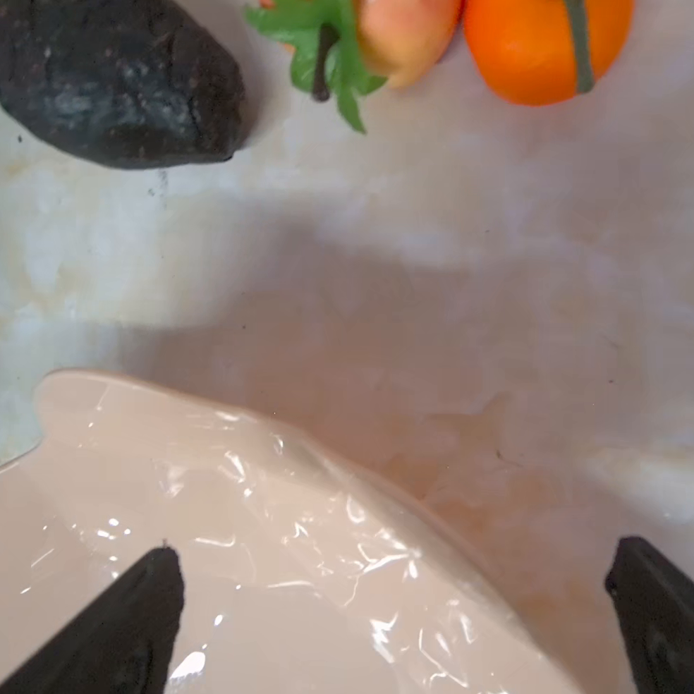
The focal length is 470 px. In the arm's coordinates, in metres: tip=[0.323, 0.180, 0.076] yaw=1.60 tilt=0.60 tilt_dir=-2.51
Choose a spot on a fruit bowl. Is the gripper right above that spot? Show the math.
Fruit bowl: at (351, 630)
Going straight down, the gripper lands at: (460, 463)
Gap right in the picture ~ -0.037 m
Gap up in the picture ~ -0.056 m
Picture right, in the arm's axes = (cos(yaw), sin(yaw)) = (cos(1.60), sin(1.60)) = (-0.029, 1.000)
Picture up, in the arm's axes = (-sin(yaw), cos(yaw)) = (-1.000, -0.029)
Move = gap right * picture right + gap up * picture up = -0.037 * (-0.029, 1.000) + (-0.056) * (-1.000, -0.029) = (0.057, -0.035) m
Goal = tip + move = (0.323, 0.180) + (0.057, -0.035) = (0.380, 0.145) m
Length of the move = sqrt(0.057**2 + (-0.035)**2) = 0.067 m
Lined up (within 0.02 m)? 0.067 >= 0.02, so no
